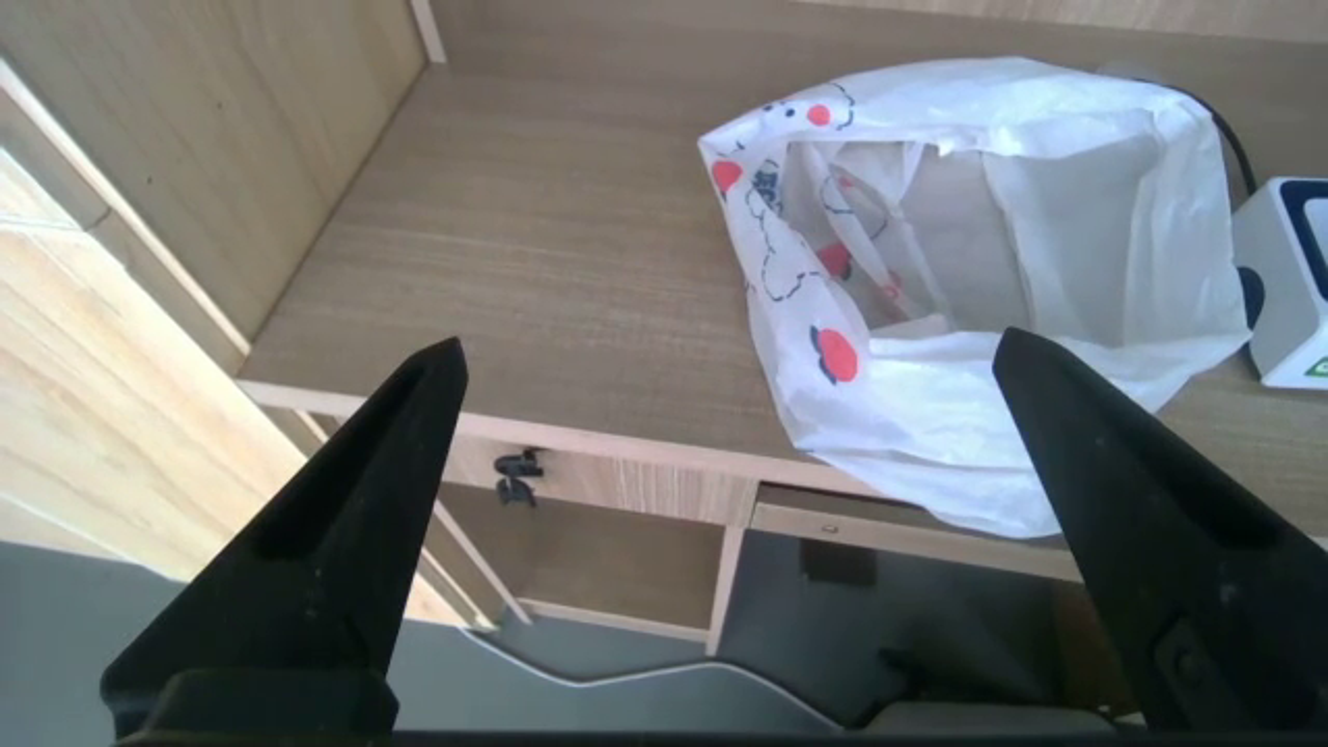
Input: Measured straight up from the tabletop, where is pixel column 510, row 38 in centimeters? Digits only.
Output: 0.0
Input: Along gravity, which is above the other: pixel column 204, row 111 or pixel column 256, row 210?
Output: pixel column 204, row 111
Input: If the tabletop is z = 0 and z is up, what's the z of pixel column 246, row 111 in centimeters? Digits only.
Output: 9.4
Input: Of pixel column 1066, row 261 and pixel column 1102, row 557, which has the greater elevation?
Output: pixel column 1102, row 557
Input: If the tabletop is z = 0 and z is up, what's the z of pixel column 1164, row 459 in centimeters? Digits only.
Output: 26.1
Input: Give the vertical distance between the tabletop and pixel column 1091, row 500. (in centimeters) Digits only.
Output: 25.0
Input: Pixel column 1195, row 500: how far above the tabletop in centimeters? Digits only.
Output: 26.2
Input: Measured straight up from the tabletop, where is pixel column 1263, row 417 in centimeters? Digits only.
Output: 0.0
